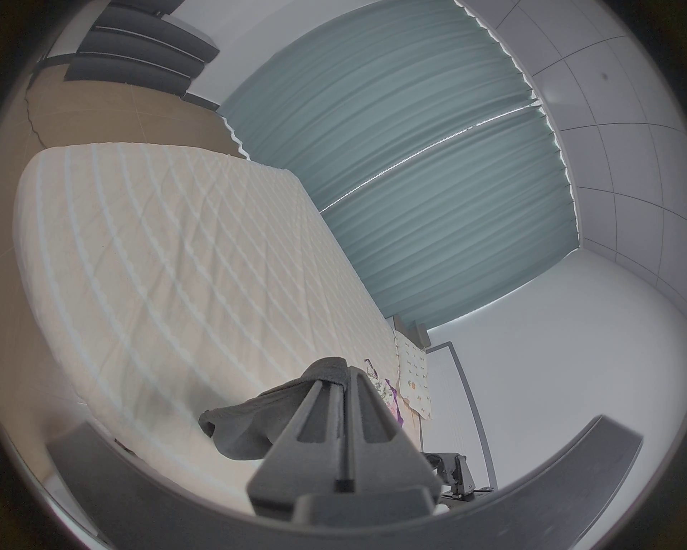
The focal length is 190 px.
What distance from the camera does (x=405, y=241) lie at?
5.397 feet

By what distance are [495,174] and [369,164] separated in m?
1.148

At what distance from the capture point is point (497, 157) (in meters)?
1.166

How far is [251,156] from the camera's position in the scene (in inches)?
61.30

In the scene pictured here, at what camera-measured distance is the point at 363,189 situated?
152.6 centimetres

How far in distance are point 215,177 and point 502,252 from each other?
226.8cm

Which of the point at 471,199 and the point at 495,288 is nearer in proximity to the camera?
the point at 471,199

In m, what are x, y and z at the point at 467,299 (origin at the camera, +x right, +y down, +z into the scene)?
(1.353, 0.275, 1.773)

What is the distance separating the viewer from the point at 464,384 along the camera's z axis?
3.814 ft

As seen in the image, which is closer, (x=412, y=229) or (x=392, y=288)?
(x=412, y=229)

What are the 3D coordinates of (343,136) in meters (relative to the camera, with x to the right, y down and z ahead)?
(0.006, -1.186, 1.369)

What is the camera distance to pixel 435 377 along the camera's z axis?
1374mm

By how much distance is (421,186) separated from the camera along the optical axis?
142.5 cm

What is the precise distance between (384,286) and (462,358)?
1017 millimetres

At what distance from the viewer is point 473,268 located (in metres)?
1.623

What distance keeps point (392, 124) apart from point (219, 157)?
1377 mm

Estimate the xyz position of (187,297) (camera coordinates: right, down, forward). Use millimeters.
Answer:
(-325, 49, 317)

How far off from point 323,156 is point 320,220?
0.674 m

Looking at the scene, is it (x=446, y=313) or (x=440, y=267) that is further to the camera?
(x=446, y=313)

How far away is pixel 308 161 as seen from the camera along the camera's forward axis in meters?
1.502

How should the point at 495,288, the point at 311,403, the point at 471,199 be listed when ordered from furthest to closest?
the point at 495,288 → the point at 471,199 → the point at 311,403

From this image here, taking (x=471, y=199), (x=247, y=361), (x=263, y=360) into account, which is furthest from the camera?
(x=471, y=199)

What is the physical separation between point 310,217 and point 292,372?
924 millimetres
